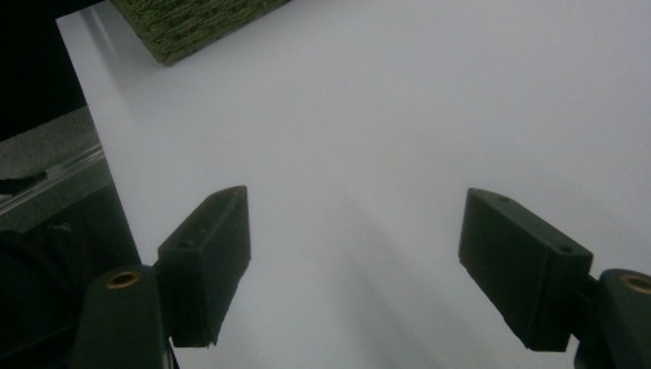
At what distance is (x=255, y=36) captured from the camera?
321 millimetres

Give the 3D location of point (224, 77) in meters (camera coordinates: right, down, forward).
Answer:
(-0.087, -0.093, 0.289)

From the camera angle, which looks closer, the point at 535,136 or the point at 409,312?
the point at 409,312

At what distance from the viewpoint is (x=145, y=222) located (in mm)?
213

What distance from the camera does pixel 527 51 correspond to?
0.811ft

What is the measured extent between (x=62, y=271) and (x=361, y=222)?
25.9 cm

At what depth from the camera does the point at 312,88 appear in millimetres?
261

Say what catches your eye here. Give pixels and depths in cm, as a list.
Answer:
- basket [191,23]: 30.6 cm

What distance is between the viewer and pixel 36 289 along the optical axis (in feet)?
0.826

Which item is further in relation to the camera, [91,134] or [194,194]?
[91,134]

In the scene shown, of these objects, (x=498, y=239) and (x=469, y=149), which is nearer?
(x=498, y=239)

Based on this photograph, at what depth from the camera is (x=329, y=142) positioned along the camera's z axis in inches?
8.91

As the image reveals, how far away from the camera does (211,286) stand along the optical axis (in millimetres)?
73

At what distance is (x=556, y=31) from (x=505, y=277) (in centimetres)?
26.0

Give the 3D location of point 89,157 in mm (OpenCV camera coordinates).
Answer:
(-968, -110, 1364)

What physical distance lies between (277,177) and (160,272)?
5.89 inches

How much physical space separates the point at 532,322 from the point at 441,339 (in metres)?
0.084

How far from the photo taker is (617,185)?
176mm
